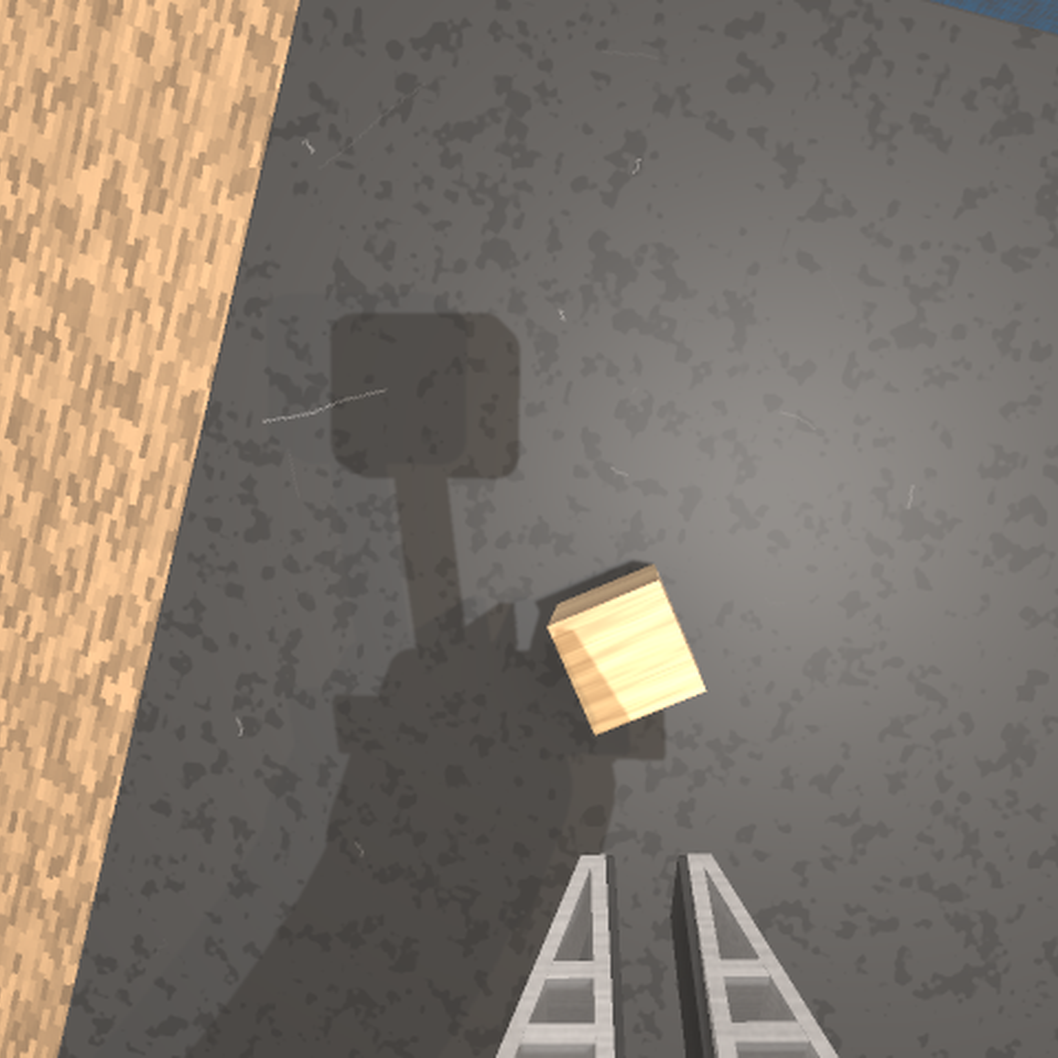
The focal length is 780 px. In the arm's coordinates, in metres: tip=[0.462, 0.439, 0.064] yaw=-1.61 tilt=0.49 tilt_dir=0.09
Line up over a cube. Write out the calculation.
Cube: pixel (624, 649)
Going straight down, the gripper lands at: (633, 660)
Gap right in the picture ≈ -0.002 m
Gap up in the picture ≈ 0.003 m
Picture right, in the arm's axes = (cos(yaw), sin(yaw)) = (cos(-1.61), sin(-1.61)) = (-0.039, -0.999)
Picture up, in the arm's axes = (-sin(yaw), cos(yaw)) = (0.999, -0.039)
Move = gap right × picture right + gap up × picture up = -0.002 × (-0.039, -0.999) + 0.003 × (0.999, -0.039) = (0.003, 0.002) m
New position = tip + move = (0.462, 0.439) + (0.003, 0.002) = (0.465, 0.441) m
Length of the move = √(0.003² + 0.002²) = 0.004 m
Already lined up (within 0.02 m)? 0.004 < 0.02, so yes
